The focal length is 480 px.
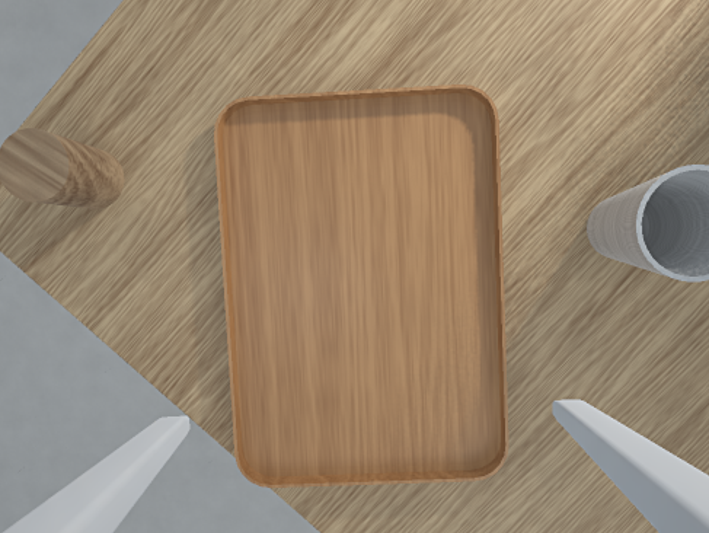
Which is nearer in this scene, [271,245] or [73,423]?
[271,245]

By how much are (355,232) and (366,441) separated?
0.520ft

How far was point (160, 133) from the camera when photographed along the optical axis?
1.167 ft

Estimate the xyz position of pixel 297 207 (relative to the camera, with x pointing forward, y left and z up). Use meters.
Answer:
(0.352, 0.042, 0.043)

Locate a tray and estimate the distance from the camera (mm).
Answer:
[364, 286], 354 mm

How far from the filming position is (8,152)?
294mm

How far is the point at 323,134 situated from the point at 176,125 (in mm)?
110

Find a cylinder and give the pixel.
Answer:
(58, 171)

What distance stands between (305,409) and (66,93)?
296mm

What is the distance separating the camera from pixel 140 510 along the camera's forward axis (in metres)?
1.31

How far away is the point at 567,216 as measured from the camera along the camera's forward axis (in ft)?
1.14

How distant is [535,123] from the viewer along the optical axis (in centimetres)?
34.6

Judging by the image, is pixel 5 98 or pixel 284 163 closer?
pixel 284 163

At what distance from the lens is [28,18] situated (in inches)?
48.99

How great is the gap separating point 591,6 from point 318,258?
0.876 feet

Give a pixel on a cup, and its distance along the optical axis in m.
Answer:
(670, 224), 0.323 m

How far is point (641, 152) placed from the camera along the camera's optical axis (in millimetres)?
344

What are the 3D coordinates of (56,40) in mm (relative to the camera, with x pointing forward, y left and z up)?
(1245, 775, 587)

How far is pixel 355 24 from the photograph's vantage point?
34.7cm
